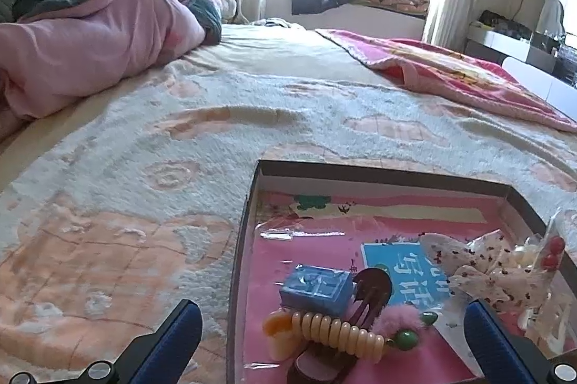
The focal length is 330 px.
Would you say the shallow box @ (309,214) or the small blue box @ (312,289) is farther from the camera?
the shallow box
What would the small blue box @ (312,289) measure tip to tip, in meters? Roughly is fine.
roughly 0.05 meters
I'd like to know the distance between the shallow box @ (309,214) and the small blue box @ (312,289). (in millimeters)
roughly 118 millimeters
